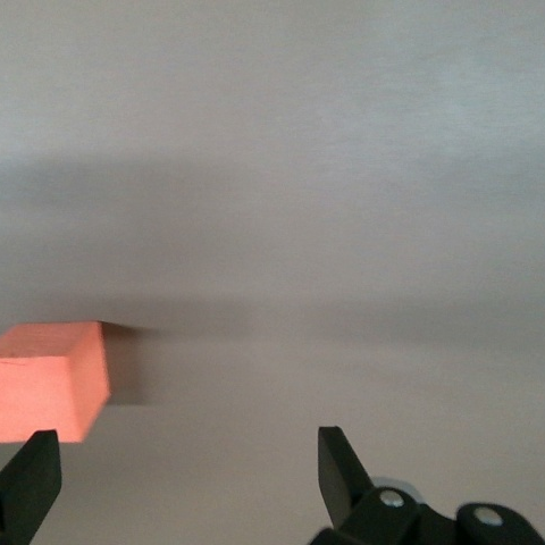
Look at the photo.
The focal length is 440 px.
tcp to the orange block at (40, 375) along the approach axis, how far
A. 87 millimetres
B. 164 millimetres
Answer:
A
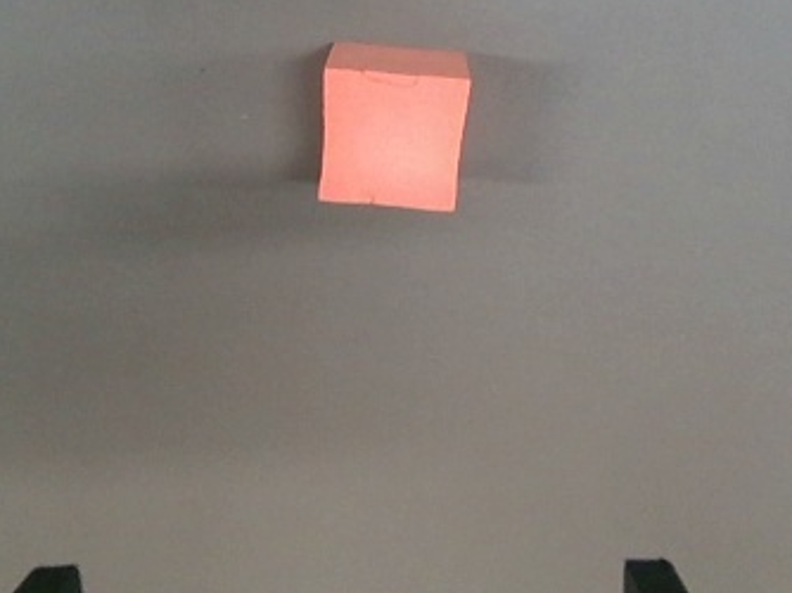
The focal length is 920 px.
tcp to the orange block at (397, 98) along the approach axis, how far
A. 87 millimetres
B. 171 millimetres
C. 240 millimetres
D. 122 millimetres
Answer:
C
